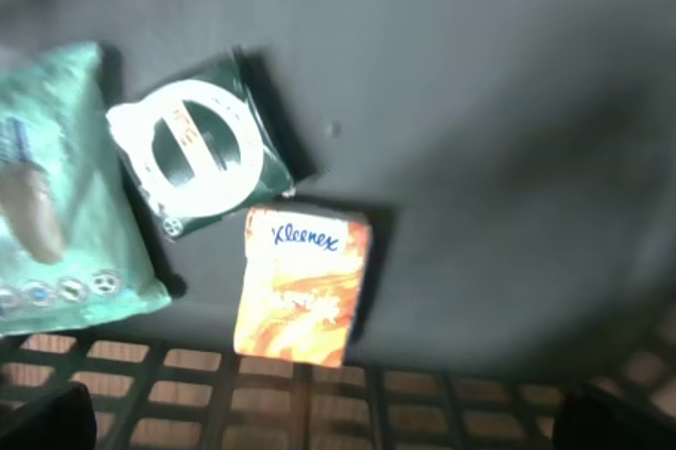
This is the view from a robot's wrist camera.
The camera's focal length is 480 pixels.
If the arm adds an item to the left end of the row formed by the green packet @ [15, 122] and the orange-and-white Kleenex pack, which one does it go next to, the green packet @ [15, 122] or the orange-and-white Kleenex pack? The green packet
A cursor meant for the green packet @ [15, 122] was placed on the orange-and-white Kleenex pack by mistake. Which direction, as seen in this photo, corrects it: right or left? Left
